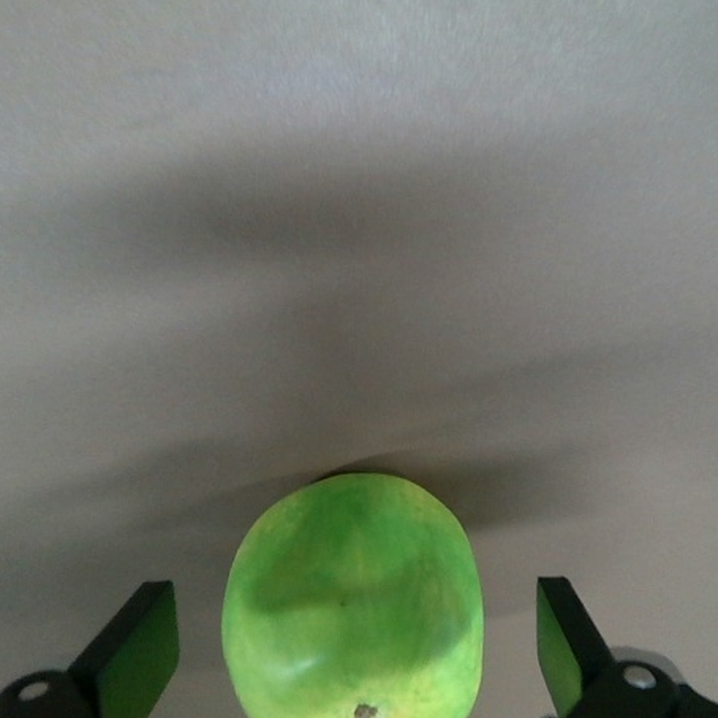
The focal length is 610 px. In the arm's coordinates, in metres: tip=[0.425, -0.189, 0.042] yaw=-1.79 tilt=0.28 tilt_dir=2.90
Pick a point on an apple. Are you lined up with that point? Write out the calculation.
Apple: pixel (353, 609)
Spot straight below the gripper: (357, 590)
Error right in the picture ≈ -0.001 m
Error up in the picture ≈ 0.000 m
Picture right, in the arm's axes = (cos(yaw), sin(yaw)) = (cos(-1.79), sin(-1.79)) = (-0.217, -0.976)
Picture up, in the arm's axes = (-sin(yaw), cos(yaw)) = (0.976, -0.217)
Move = error right × picture right + error up × picture up = -0.001 × (-0.217, -0.976) + 0.000 × (0.976, -0.217) = (0.000, 0.001) m
Target = tip + move = (0.425, -0.189) + (0.000, 0.001) = (0.425, -0.188) m
Length of the move = √(0.000² + 0.001²) = 0.001 m
Lined up (within 0.02 m)? 0.001 < 0.02, so yes
